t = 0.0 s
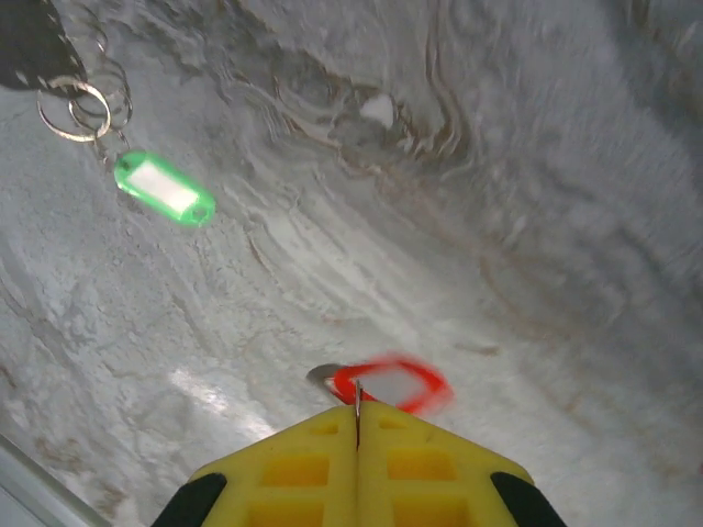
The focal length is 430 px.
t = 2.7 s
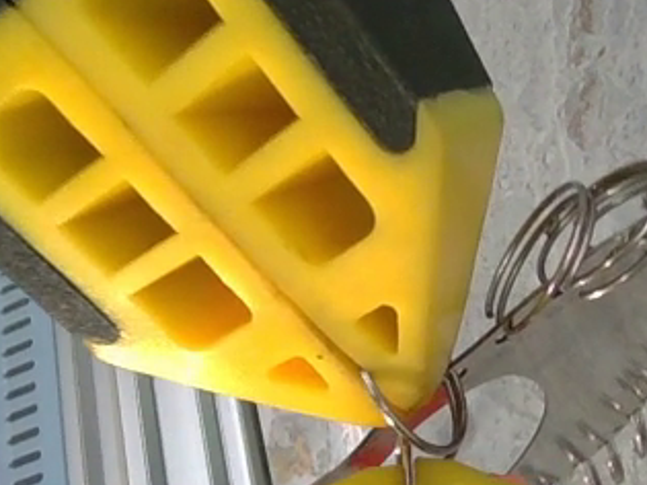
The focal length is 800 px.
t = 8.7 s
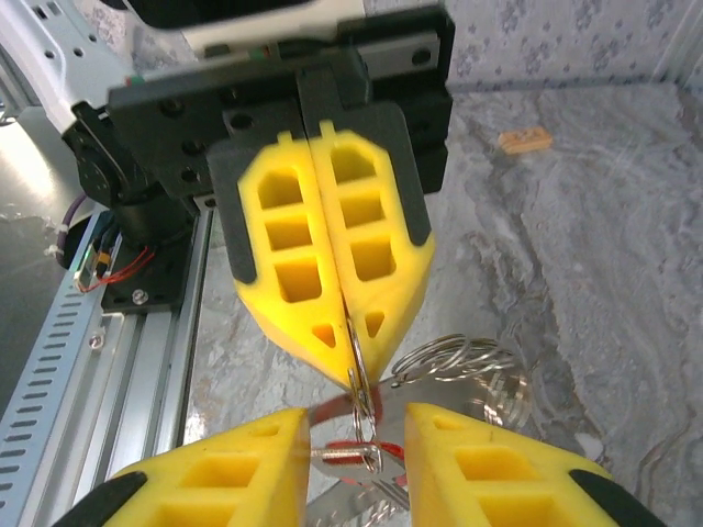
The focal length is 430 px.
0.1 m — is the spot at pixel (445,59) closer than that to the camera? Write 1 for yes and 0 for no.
0
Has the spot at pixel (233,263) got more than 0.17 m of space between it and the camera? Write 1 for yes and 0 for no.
0
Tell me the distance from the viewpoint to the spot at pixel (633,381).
Roughly 0.341 m
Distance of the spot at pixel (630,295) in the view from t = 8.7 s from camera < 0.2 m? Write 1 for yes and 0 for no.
0
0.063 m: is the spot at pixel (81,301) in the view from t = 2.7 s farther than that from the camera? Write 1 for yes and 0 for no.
1
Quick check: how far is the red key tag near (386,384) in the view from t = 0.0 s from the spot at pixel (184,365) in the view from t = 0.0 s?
Roughly 0.121 m
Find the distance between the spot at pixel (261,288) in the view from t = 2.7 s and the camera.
Roughly 0.087 m
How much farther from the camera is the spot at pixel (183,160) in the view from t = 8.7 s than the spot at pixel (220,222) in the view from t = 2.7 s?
0.047 m
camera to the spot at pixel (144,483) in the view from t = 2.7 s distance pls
Roughly 0.361 m
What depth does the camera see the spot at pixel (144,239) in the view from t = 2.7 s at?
Roughly 0.093 m
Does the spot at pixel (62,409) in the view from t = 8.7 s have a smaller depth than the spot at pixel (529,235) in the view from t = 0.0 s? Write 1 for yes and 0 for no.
0
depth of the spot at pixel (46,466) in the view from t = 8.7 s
Roughly 0.296 m
